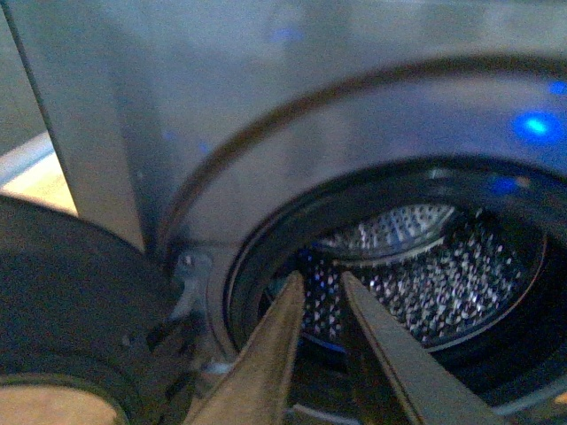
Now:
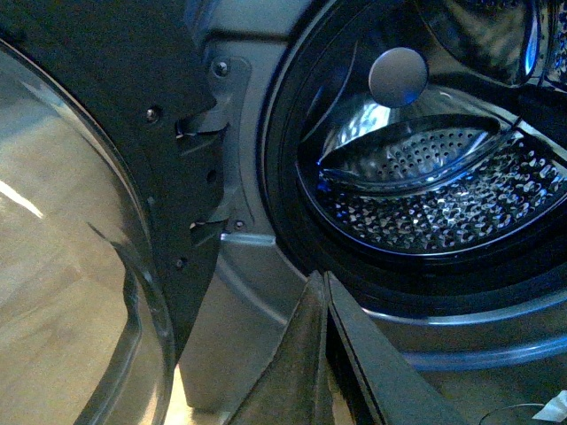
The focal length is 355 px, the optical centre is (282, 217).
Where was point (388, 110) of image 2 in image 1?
hidden
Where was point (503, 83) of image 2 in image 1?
hidden
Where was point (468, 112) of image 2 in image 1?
hidden
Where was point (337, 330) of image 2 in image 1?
on the gripper
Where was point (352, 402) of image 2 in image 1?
on the gripper
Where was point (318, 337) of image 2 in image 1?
on the gripper
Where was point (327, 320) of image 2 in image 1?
on the gripper
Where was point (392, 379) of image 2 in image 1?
on the gripper
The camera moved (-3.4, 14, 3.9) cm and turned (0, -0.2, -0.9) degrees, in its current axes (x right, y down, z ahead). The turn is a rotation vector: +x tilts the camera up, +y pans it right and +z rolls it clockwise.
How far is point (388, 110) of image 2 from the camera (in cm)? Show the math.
Same point in image 1: hidden, so can't triangulate
Estimated depth: about 71.6 cm
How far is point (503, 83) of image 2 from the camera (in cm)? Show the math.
Same point in image 1: hidden, so can't triangulate
Estimated depth: about 65.1 cm
